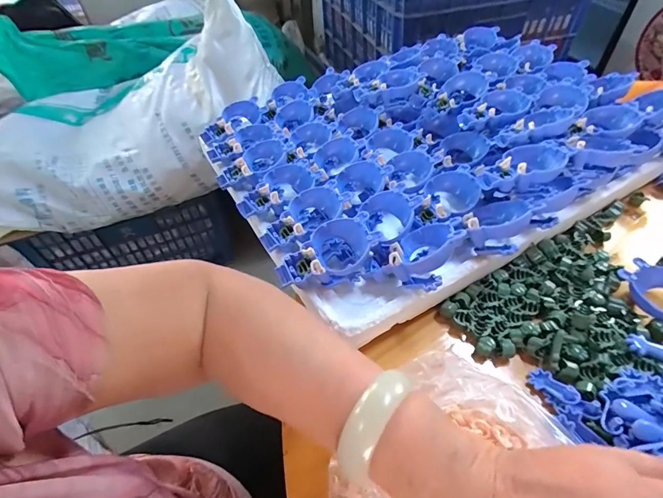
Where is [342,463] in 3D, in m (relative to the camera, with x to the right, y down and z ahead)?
(0.006, 0.121, 0.208)

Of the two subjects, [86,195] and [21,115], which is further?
[21,115]

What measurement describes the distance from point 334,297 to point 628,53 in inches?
71.41

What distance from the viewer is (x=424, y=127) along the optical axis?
52.6 centimetres

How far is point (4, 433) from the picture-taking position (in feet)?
0.536

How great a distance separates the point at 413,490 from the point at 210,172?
0.886 m

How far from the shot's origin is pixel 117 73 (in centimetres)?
119.3

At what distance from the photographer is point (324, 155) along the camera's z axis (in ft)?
1.572

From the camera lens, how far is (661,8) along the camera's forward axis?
134.3cm

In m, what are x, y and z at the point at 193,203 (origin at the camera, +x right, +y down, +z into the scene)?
(-0.445, -0.146, 1.185)

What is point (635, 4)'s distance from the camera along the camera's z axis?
1.396m

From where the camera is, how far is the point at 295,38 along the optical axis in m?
1.673

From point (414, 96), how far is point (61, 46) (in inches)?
48.73

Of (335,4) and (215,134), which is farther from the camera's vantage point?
(335,4)

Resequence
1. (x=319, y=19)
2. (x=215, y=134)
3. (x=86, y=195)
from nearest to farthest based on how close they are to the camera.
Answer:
(x=215, y=134) → (x=86, y=195) → (x=319, y=19)

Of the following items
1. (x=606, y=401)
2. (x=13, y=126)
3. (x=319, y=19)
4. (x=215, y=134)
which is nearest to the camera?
(x=606, y=401)

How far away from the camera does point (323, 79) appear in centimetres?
60.2

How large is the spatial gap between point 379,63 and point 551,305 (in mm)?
432

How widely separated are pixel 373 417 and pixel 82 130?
1.158m

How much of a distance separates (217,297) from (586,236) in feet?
1.366

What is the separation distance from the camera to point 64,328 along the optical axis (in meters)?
0.185

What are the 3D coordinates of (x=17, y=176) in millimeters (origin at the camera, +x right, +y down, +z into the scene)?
(-823, -189, 965)

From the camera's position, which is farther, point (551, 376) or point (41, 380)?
point (551, 376)
